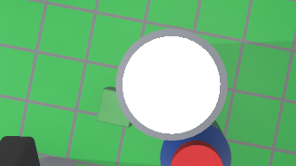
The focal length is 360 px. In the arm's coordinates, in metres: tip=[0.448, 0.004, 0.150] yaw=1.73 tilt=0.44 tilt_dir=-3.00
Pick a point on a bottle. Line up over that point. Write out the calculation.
Bottle: pixel (197, 162)
Where the gripper would land: (187, 128)
Gap right in the image ≈ 0.006 m
Gap up in the image ≈ -0.025 m
Image right, in the arm's axes = (cos(yaw), sin(yaw)) = (cos(1.73), sin(1.73)) = (-0.159, 0.987)
Image up, in the arm's axes = (-sin(yaw), cos(yaw)) = (-0.987, -0.159)
Move = gap right × image right + gap up × image up = 0.006 × (-0.159, 0.987) + (-0.025) × (-0.987, -0.159) = (0.024, 0.010) m
Target = tip + move = (0.448, 0.004) + (0.024, 0.010) = (0.472, 0.014) m
Length of the move = √(0.024² + 0.010²) = 0.026 m
Lined up already (within 0.02 m)? 0.026 ≥ 0.02, so no
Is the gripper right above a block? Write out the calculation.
Block: pixel (112, 109)
Where the gripper would land: (187, 128)
Gap right in the image ≈ -0.057 m
Gap up in the image ≈ -0.004 m
Image right, in the arm's axes = (cos(yaw), sin(yaw)) = (cos(1.73), sin(1.73)) = (-0.159, 0.987)
Image up, in the arm's axes = (-sin(yaw), cos(yaw)) = (-0.987, -0.159)
Move = gap right × image right + gap up × image up = -0.057 × (-0.159, 0.987) + (-0.004) × (-0.987, -0.159) = (0.013, -0.056) m
Target = tip + move = (0.448, 0.004) + (0.013, -0.056) = (0.461, -0.052) m
Length of the move = √(0.013² + (-0.056)²) = 0.057 m
Lined up (within 0.02 m)? 0.057 ≥ 0.02, so no
